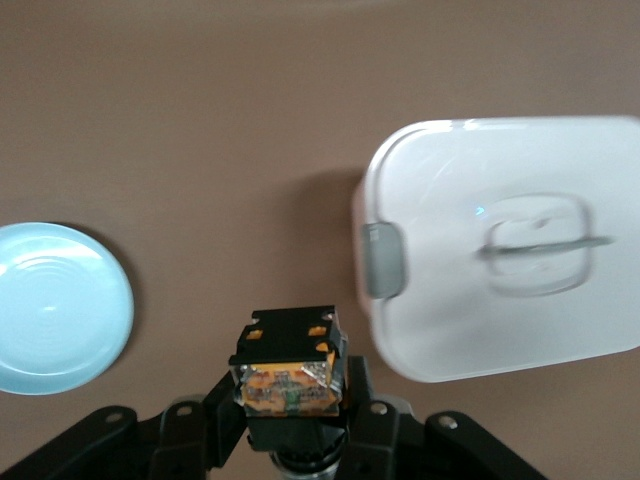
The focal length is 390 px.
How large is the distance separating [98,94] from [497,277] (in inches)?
18.13

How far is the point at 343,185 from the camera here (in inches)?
19.03

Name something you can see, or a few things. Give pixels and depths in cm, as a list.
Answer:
- switch (288,352): 11.9 cm
- box (510,251): 36.1 cm

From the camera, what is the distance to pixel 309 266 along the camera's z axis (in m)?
0.481

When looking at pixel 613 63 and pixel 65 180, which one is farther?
pixel 613 63

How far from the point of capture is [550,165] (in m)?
0.366

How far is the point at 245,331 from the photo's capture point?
13.2 cm

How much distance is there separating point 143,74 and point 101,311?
0.886 ft

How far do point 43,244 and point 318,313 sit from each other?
0.407 meters

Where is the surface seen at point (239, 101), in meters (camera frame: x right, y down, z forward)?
(-0.098, -0.168, 0.455)

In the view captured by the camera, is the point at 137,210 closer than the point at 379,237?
No

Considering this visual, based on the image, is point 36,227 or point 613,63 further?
point 613,63

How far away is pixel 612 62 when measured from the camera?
54.8 centimetres

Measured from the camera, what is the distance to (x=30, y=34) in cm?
41.1

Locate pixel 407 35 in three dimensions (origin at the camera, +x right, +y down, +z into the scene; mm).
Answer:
(107, -265, 489)

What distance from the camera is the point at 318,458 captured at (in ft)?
0.425

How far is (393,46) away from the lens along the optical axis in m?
0.486

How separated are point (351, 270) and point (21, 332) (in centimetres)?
37.5
